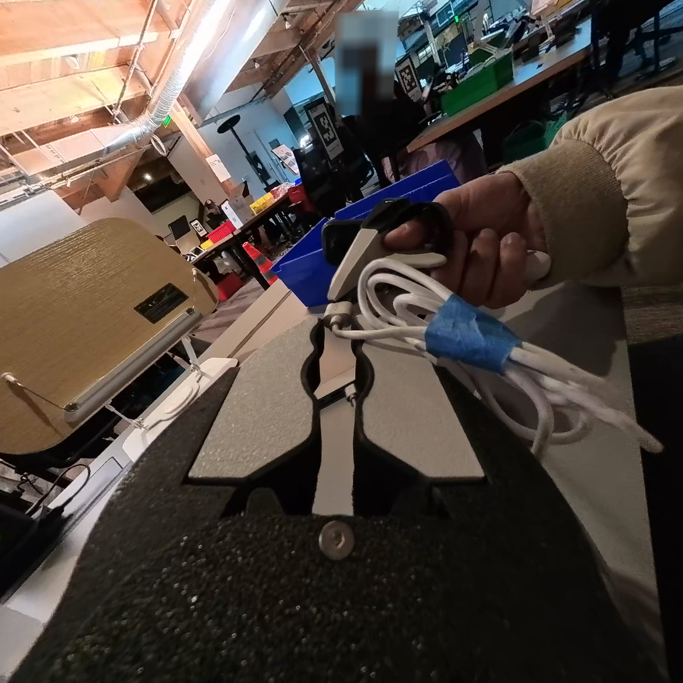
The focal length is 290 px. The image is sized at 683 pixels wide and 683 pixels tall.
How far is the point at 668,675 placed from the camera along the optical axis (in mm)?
105

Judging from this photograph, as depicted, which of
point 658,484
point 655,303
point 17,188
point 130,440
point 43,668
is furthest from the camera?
point 17,188

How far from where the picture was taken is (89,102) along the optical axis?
414.1 centimetres

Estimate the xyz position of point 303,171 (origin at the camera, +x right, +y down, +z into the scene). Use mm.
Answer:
(-356, -1592, 2692)

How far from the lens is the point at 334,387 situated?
33.8cm

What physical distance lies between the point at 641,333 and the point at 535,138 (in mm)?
1711

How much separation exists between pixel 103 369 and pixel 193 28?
513.4 centimetres

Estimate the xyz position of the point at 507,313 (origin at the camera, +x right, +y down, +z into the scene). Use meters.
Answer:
(0.165, -0.028, 0.285)

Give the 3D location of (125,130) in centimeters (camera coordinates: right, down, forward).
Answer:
(-347.8, -340.3, 461.9)

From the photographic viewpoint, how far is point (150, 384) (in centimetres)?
206.2

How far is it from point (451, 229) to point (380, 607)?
0.195m

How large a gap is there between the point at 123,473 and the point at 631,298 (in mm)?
1494

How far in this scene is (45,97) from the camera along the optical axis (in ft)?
12.505

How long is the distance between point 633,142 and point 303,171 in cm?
295.2

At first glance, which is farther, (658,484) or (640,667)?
(658,484)

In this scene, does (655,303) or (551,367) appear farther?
(655,303)

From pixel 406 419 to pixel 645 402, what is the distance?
193mm

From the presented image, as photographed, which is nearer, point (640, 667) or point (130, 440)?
point (640, 667)

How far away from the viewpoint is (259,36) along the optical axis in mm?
3764

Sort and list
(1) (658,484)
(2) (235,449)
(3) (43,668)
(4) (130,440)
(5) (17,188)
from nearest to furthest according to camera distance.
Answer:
(3) (43,668) < (2) (235,449) < (1) (658,484) < (4) (130,440) < (5) (17,188)

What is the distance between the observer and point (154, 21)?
12.096ft

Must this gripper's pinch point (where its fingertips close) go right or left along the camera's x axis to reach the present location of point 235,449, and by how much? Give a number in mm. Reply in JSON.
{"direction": "left", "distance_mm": 24}

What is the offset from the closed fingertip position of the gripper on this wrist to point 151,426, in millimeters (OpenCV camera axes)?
(-344, 164, 377)

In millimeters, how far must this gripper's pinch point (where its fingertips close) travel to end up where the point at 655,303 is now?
1304

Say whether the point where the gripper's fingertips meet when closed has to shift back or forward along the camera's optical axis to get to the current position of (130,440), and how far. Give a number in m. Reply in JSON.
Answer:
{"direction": "forward", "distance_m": 0.391}

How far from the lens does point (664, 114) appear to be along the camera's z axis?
17.9 centimetres

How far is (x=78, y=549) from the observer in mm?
363
